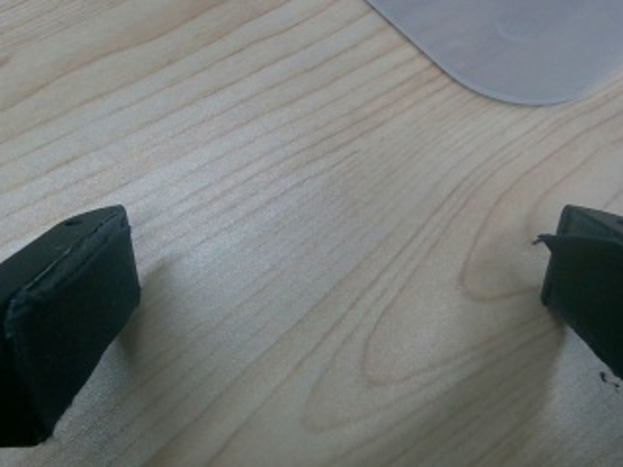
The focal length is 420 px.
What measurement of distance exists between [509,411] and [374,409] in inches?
1.17

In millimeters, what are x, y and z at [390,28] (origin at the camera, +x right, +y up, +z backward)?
(24, 64, -131)

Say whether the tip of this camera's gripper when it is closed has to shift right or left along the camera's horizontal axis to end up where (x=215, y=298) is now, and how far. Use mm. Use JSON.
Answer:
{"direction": "left", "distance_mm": 32}

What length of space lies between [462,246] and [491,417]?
4.0 cm

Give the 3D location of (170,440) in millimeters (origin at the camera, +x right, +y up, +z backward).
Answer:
(-30, -44, -90)

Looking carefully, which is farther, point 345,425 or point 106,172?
point 106,172

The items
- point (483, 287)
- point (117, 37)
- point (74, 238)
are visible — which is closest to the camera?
point (74, 238)

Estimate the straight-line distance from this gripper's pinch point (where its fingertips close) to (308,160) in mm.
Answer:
24

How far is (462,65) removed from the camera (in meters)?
0.125

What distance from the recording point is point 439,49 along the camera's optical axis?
127mm

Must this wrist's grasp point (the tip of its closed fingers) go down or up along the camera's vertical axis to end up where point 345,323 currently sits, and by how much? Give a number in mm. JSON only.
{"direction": "down", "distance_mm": 19}

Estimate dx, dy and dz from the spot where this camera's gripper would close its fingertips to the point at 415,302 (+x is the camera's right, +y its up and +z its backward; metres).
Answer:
(0.015, -0.014, 0.011)

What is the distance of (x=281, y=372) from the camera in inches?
3.74

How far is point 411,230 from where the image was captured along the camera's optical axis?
0.352 ft

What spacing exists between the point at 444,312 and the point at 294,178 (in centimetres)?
5.1

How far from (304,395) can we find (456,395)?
34 mm

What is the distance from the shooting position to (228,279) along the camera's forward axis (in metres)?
0.103

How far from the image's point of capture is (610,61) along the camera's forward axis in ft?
0.416

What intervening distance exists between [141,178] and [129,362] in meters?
0.047

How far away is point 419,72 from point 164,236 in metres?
0.086

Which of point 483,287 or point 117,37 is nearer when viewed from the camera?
point 483,287

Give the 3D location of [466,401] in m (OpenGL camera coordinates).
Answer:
(0.034, -0.037, -0.093)

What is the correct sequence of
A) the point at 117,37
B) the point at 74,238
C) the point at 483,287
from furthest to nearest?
1. the point at 117,37
2. the point at 483,287
3. the point at 74,238

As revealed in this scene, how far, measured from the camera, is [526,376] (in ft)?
0.312

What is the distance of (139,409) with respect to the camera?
0.302 ft

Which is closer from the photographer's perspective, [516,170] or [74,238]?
[74,238]

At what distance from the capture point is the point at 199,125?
118mm
